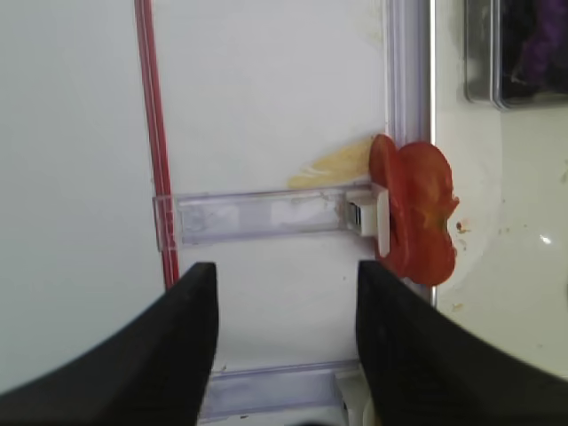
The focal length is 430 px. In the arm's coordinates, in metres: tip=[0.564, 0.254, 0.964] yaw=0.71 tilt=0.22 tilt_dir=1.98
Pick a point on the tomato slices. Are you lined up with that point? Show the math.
Tomato slices: at (415, 209)
Going straight down, the gripper lands at: (266, 188)
Gap right in the image ≈ 0.091 m
Gap up in the image ≈ -0.007 m
Image right, in the arm's axes = (cos(yaw), sin(yaw)) = (cos(0.71), sin(0.71)) = (0.758, 0.652)
Image up, in the arm's axes = (-sin(yaw), cos(yaw)) = (-0.652, 0.758)
Move = gap right × image right + gap up × image up = 0.091 × (0.758, 0.652) + (-0.007) × (-0.652, 0.758) = (0.074, 0.054) m
New position = tip + move = (0.564, 0.254) + (0.074, 0.054) = (0.638, 0.308) m
Distance to move = √(0.074² + 0.054²) = 0.092 m
Lined up (within 0.02 m)? 0.092 ≥ 0.02, so no
